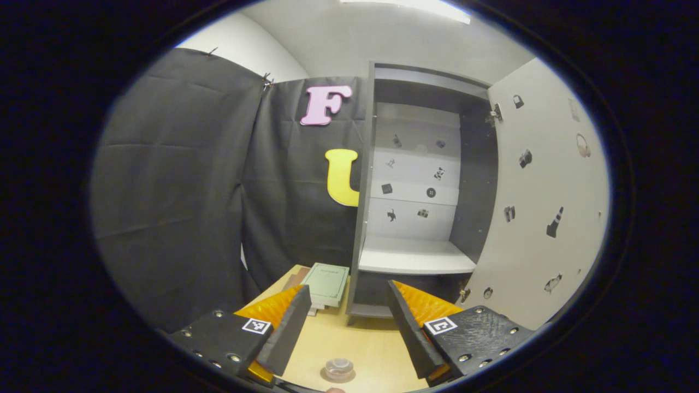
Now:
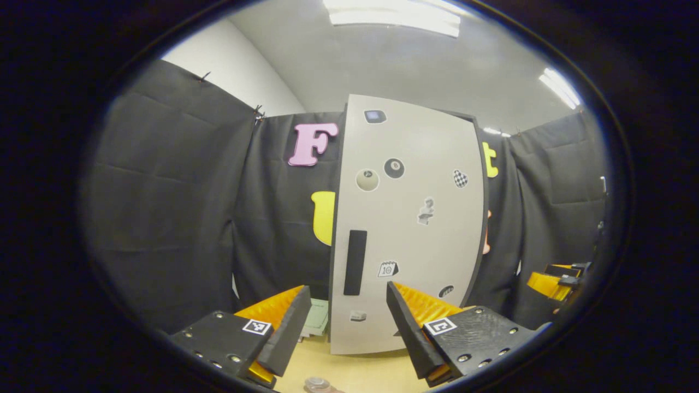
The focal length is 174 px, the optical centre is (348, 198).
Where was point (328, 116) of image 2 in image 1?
[341, 80]
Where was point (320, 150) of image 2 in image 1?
[334, 110]
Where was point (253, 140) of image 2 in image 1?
[262, 104]
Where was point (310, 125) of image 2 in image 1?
[323, 88]
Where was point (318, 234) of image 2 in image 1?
[332, 193]
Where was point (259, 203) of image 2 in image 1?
[269, 164]
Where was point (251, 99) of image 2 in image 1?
[259, 68]
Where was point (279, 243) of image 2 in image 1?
[292, 204]
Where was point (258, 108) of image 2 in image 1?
[266, 75]
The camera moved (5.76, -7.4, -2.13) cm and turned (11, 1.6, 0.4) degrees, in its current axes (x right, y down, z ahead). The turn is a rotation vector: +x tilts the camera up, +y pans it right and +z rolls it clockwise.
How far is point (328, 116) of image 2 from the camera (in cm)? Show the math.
Match in image 1: (341, 80)
Lens distortion: too large to triangulate
Depth ≈ 108.4 cm
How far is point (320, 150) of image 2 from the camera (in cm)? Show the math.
Match in image 1: (334, 110)
Lens distortion: too large to triangulate
Depth ≈ 102.6 cm
